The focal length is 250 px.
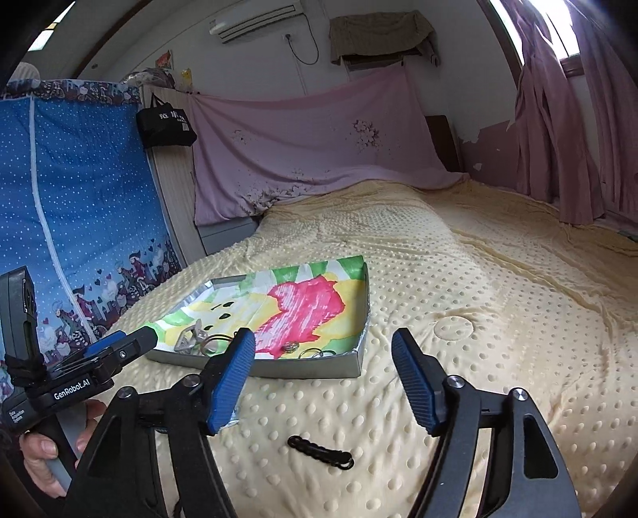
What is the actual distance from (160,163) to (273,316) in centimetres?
143.3

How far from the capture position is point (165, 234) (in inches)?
45.16

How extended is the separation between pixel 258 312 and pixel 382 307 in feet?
0.672

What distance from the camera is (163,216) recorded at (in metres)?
1.160

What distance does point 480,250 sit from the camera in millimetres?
547

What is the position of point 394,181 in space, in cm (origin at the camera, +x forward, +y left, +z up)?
(125.0, -41.0, 48.0)

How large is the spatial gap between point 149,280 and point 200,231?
2.055 ft

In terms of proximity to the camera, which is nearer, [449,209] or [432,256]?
[432,256]

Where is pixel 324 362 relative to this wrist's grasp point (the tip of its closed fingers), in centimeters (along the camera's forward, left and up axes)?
(9.5, -0.3, -5.3)

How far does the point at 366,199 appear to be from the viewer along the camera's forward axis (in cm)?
110.7

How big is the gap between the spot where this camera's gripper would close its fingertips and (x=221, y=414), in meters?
0.072

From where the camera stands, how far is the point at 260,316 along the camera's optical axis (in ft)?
1.288

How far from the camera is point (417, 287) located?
363mm

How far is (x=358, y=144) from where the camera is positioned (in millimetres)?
1540

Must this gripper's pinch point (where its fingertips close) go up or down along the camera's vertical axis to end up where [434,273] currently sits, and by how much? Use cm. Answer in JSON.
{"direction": "up", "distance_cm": 2.8}

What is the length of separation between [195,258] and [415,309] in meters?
1.521

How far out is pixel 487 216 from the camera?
0.743 m

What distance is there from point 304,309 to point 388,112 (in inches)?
65.65

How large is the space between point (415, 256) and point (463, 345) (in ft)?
0.867

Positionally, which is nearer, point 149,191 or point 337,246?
point 337,246

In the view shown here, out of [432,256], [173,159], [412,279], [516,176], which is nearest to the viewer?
[412,279]

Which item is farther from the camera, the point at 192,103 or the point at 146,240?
the point at 192,103

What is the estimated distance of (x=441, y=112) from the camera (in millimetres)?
1380

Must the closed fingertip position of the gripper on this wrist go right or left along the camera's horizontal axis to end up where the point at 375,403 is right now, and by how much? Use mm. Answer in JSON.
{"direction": "right", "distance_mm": 48}

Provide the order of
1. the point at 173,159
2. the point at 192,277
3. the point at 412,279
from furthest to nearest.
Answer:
the point at 173,159
the point at 192,277
the point at 412,279

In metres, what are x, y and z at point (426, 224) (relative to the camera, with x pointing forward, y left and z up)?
(0.637, -0.299, 0.123)

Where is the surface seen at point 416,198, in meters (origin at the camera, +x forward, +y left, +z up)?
(1.025, -0.434, 0.321)
